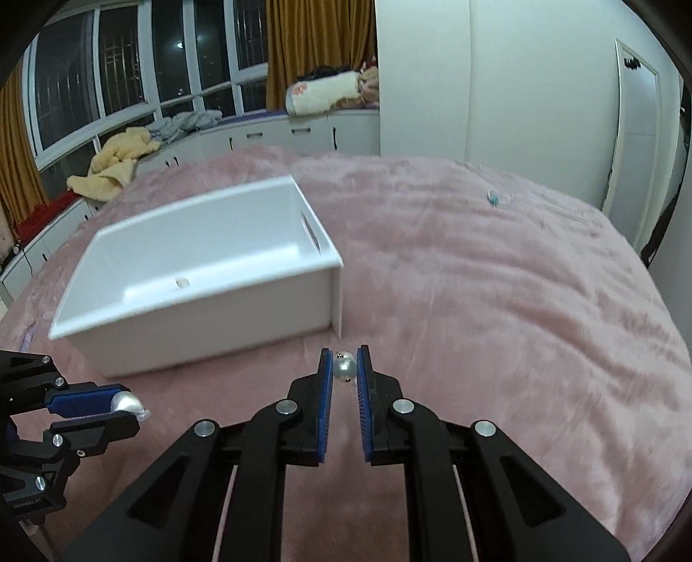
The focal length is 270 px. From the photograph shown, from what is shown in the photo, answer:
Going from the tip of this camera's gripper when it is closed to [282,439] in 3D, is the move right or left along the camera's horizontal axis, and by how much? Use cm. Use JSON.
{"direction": "left", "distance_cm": 2.0}

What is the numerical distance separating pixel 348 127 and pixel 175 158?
1.220 m

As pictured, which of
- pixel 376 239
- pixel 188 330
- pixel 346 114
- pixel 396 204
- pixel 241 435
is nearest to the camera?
pixel 241 435

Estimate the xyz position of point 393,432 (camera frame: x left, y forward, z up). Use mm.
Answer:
(-15, 72, -45)

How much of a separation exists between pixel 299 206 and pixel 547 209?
0.480 metres

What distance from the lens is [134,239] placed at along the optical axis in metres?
0.261

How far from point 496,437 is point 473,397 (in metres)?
0.152

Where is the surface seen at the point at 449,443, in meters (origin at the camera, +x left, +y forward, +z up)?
(-0.032, 0.068, -0.049)

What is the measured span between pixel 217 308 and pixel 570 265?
44.7cm

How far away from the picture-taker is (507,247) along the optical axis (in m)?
0.326

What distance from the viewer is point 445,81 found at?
77.6 cm

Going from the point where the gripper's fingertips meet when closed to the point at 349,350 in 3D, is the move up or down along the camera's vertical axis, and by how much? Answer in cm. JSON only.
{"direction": "down", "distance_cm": 2.3}

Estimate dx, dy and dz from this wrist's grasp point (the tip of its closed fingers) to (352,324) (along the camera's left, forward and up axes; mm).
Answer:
(-5, 136, -1)

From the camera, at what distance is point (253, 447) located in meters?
0.061

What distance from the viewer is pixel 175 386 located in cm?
21.2

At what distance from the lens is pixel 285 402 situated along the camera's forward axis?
3.21 inches

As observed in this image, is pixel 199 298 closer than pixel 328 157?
Yes

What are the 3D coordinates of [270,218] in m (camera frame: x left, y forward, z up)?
(0.099, 0.331, 0.090)

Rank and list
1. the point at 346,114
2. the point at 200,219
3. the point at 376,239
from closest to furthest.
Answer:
the point at 200,219 → the point at 376,239 → the point at 346,114

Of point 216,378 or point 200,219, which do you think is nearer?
point 216,378

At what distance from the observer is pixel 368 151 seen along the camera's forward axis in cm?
139.3

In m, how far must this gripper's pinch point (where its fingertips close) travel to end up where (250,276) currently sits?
0.097

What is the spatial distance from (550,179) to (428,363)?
1.268m

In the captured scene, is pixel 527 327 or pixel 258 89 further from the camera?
pixel 258 89

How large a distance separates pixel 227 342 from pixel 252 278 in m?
0.087

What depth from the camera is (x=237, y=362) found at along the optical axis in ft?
0.776

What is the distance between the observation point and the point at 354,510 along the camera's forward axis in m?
0.141
